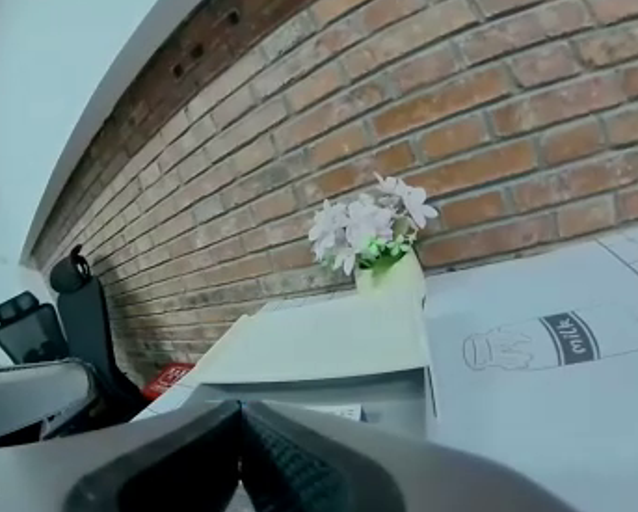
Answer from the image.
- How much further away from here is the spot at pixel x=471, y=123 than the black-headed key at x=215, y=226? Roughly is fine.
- no black-headed key in view
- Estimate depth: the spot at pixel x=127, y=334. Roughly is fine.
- 1.15 metres
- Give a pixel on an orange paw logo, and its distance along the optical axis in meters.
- not visible
